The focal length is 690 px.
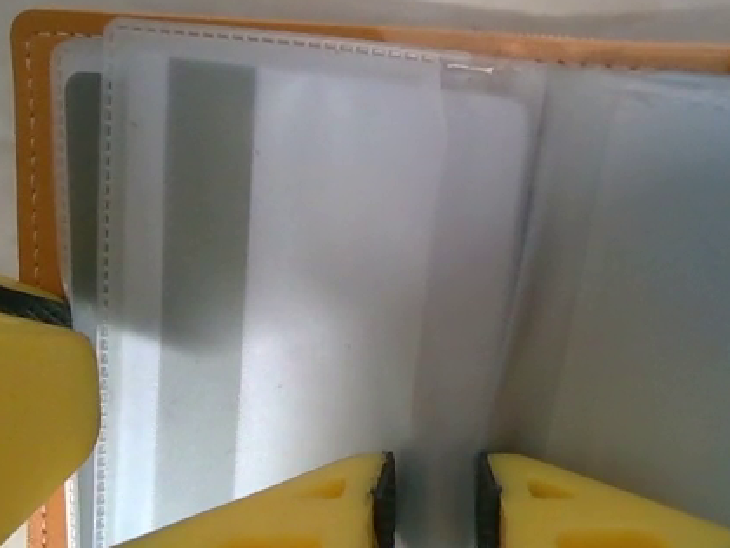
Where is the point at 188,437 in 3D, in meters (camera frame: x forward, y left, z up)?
(0.104, 0.025, -0.024)

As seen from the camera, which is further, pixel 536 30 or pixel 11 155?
pixel 11 155

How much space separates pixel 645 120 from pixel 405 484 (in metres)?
0.056

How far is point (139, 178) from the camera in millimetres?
100

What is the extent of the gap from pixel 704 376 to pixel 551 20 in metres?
0.045

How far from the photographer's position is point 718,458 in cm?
7.3

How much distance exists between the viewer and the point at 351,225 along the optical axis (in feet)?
0.287

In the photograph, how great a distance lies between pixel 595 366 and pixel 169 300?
5.9 centimetres

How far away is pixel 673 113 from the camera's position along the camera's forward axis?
0.225 feet

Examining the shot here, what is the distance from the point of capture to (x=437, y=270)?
0.084 meters

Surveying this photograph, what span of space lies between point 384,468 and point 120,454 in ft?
0.153

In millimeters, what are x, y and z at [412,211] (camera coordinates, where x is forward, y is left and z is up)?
(84, -6, 8)

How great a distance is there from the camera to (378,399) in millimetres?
91

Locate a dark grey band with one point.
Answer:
(200,206)

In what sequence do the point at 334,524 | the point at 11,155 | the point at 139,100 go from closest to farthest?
the point at 334,524
the point at 139,100
the point at 11,155

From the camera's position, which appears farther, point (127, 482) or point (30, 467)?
point (127, 482)

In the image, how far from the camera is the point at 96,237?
105mm

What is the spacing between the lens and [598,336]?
77mm
